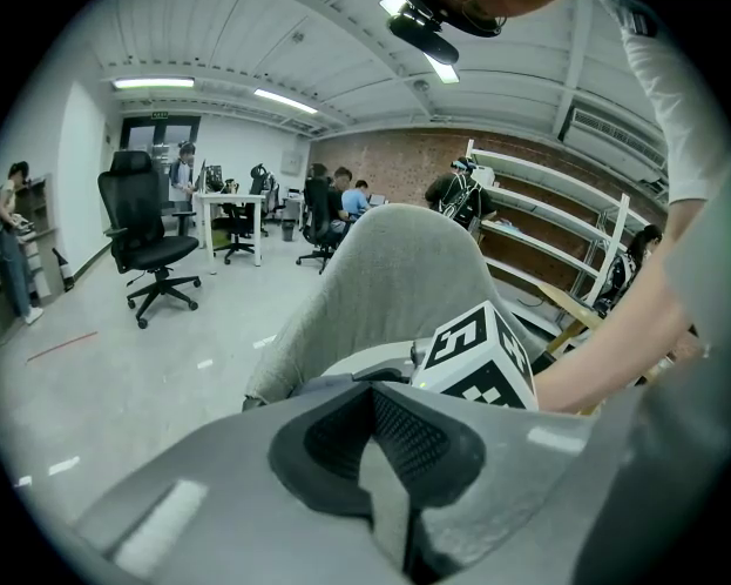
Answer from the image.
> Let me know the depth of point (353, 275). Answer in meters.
0.26 metres
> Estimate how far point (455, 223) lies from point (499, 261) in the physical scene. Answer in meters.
2.48 metres
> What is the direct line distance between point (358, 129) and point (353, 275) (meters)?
4.38 metres
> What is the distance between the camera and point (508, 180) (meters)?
1.79 metres
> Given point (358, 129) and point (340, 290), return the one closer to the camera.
point (340, 290)
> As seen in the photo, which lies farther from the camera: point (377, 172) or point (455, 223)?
point (377, 172)
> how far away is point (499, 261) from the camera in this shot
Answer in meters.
2.11 metres
